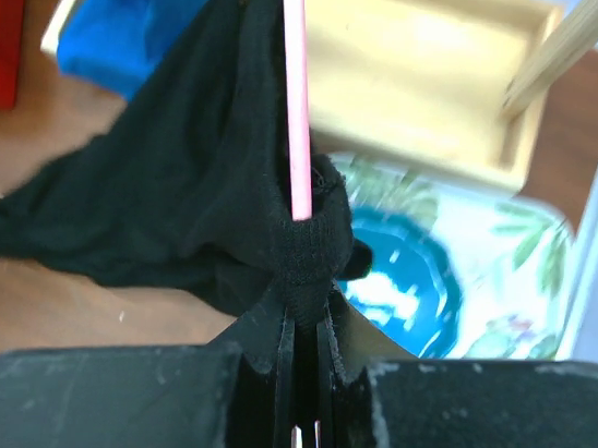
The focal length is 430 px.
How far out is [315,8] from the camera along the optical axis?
1.792 feet

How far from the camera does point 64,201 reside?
17.72 inches

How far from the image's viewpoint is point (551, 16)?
48.4 centimetres

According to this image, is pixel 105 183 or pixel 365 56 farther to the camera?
pixel 365 56

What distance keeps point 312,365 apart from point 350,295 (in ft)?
1.223

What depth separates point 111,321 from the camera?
18.96 inches

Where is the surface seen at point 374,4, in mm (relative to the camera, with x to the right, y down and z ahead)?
(97, -282, 544)

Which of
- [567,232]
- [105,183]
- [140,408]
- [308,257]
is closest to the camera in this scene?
[140,408]

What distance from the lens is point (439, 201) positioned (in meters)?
0.490

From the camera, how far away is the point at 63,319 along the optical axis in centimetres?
48.4

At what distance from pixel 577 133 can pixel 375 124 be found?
250 millimetres

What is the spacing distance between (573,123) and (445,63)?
17.3 centimetres

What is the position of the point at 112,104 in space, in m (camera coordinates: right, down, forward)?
(-0.231, -0.149, 0.535)

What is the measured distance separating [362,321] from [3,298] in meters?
0.533

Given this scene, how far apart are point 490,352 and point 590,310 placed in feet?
1.794

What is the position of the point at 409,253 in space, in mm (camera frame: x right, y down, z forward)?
(121, 32, 465)

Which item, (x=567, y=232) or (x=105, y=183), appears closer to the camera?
(x=105, y=183)

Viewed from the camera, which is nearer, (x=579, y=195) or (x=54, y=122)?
(x=579, y=195)

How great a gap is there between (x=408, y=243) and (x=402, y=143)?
0.109 meters

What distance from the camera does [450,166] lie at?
1.487ft

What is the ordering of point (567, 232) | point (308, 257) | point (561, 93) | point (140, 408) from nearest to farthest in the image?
point (140, 408) → point (308, 257) → point (567, 232) → point (561, 93)

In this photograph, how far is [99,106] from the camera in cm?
53.5

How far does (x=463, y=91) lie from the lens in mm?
517
